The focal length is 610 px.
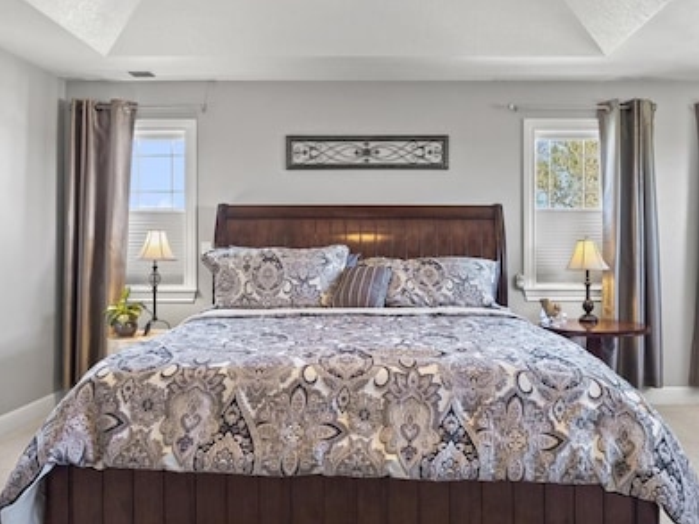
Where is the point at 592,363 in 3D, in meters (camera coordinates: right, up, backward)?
(0.90, -0.37, -2.25)

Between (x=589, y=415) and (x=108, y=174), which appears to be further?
(x=108, y=174)

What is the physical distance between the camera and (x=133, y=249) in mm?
4823

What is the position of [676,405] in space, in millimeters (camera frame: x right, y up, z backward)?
(2471, -1077, -4625)

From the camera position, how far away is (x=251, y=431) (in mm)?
2055

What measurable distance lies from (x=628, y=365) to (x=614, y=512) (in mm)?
2719

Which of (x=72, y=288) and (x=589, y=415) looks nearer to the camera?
(x=589, y=415)

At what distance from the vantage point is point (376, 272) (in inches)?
148

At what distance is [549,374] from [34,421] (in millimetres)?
3721

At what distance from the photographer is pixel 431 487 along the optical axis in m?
2.09

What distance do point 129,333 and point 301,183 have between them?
1641mm

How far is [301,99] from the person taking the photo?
4694 mm

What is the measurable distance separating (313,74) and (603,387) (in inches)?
124

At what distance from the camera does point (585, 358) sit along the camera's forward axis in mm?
2315

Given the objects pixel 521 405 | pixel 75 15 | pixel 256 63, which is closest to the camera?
pixel 521 405

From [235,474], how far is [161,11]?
294 centimetres

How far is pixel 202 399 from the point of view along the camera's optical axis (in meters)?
2.08

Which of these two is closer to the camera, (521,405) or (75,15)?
(521,405)

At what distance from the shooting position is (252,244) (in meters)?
4.52

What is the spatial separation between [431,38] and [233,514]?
10.1 ft

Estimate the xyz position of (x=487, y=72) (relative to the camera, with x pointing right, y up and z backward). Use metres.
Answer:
(0.99, 1.36, -4.37)

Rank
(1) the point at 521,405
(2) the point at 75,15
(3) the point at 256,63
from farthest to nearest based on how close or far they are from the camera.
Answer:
1. (3) the point at 256,63
2. (2) the point at 75,15
3. (1) the point at 521,405

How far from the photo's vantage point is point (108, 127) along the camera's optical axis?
4605mm
